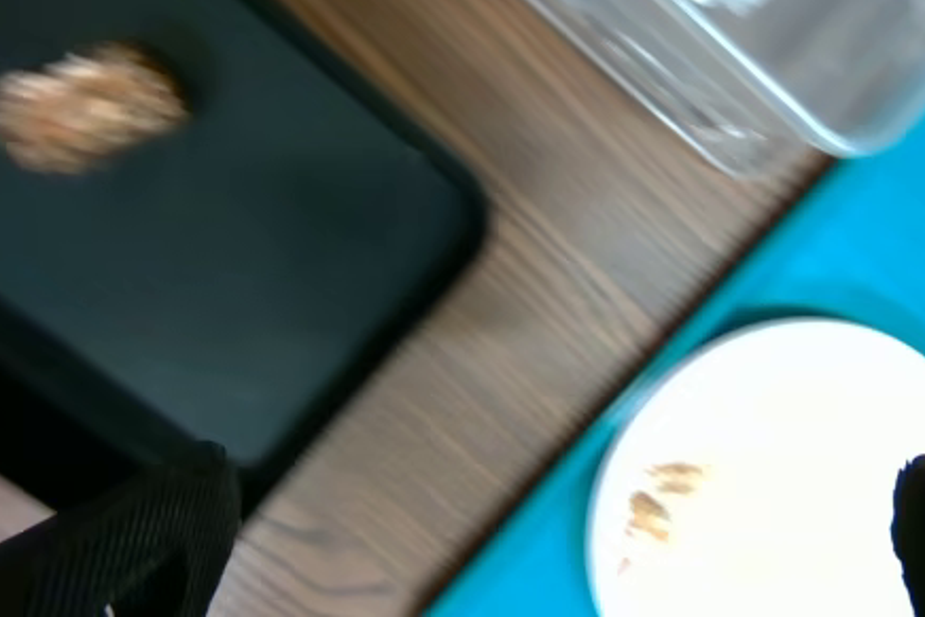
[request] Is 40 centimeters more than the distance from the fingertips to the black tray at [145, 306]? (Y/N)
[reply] Y
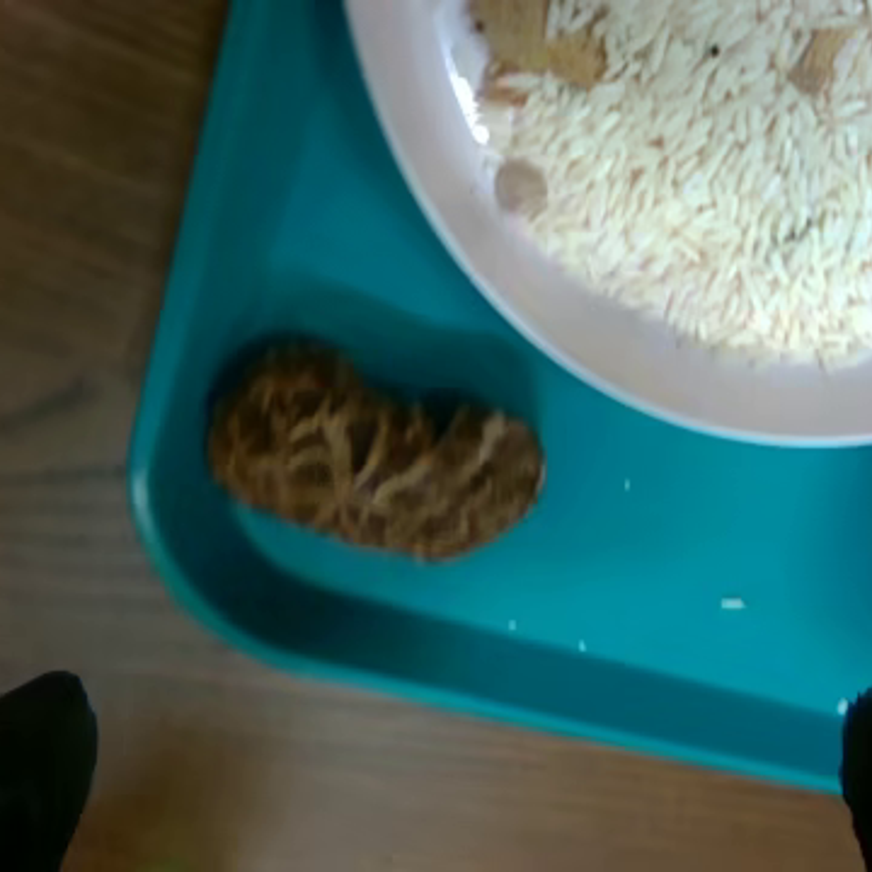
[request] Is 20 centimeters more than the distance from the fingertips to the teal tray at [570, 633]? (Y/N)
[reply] Y
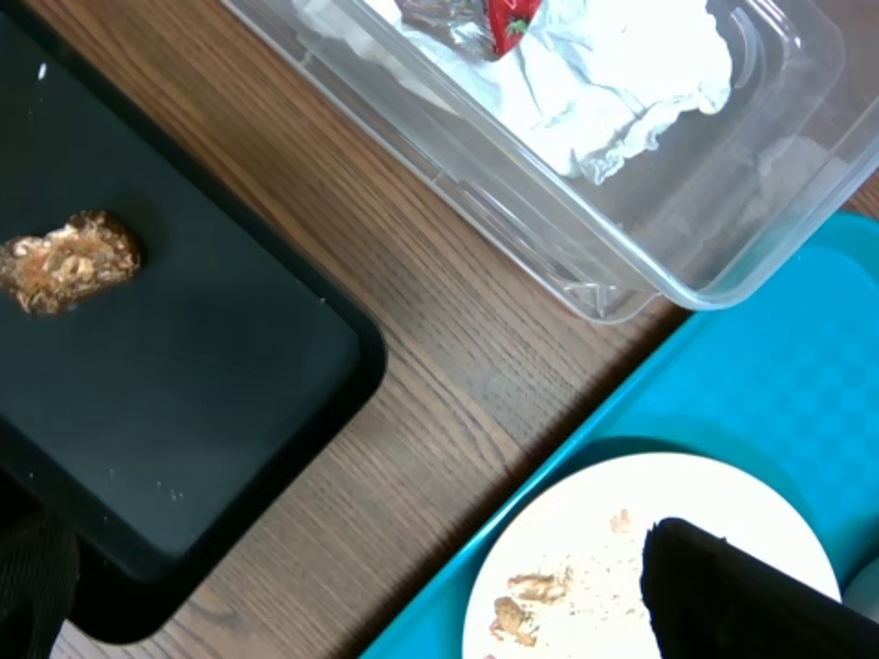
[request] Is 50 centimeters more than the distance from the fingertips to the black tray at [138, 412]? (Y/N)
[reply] Y
